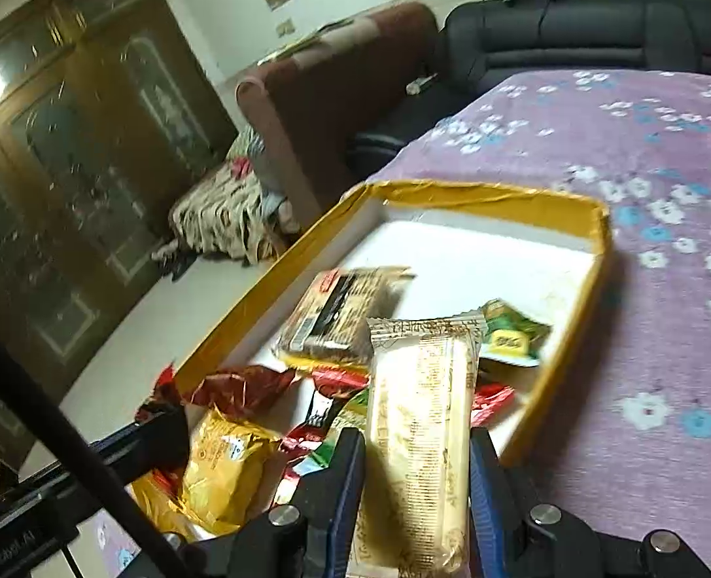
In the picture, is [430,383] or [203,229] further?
[203,229]

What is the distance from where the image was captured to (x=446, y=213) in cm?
32.1

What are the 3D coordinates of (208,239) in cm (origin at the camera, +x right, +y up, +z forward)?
(-85.9, 29.6, 223.0)

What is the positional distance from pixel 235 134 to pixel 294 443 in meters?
3.31

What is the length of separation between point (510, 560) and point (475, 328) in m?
0.08

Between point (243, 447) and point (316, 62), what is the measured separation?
4.298ft

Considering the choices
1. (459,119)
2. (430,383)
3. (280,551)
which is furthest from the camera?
(459,119)

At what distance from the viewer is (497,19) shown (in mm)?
1188

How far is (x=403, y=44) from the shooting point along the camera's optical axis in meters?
1.45

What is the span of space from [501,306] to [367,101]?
4.566 ft

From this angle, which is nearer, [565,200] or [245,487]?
[245,487]

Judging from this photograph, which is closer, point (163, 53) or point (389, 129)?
point (389, 129)

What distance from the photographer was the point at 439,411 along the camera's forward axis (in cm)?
11.4

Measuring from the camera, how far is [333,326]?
0.875 ft

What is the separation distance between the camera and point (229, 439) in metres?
0.22

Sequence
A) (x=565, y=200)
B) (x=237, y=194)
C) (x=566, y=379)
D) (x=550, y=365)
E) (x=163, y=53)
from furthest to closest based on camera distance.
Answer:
1. (x=163, y=53)
2. (x=237, y=194)
3. (x=565, y=200)
4. (x=566, y=379)
5. (x=550, y=365)

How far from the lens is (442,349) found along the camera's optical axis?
12.7 centimetres

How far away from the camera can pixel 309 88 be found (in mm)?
1223

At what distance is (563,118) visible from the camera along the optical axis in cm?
41.5

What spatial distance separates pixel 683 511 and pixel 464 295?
7.49 inches

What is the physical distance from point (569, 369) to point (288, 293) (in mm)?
222

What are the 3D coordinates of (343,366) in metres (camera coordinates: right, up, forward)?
(-0.008, -0.049, 0.251)

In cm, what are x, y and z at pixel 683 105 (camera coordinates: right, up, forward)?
(39.7, 25.4, 34.5)
